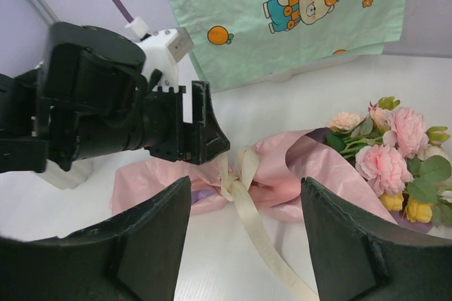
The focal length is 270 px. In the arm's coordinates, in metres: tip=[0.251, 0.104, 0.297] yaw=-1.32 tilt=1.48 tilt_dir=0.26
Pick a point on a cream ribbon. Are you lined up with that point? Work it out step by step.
Cream ribbon: pixel (236, 180)
Where the gripper would land, going straight down: (275, 275)
Gap right in the picture ≈ -0.044 m
Gap up in the picture ≈ 0.115 m
Picture right, in the arm's axes = (cos(yaw), sin(yaw)) = (cos(-1.32), sin(-1.32)) = (0.248, -0.969)
Picture up, in the arm's axes = (-sin(yaw), cos(yaw)) = (0.969, 0.248)
Move = gap right × picture right + gap up × picture up = -0.044 × (0.248, -0.969) + 0.115 × (0.969, 0.248) = (0.101, 0.071) m
New position = tip + move = (0.251, 0.104) + (0.101, 0.071) = (0.352, 0.175) m
Length of the move = √(0.101² + 0.071²) = 0.123 m
Lined up (within 0.02 m)? 0.123 ≥ 0.02, so no
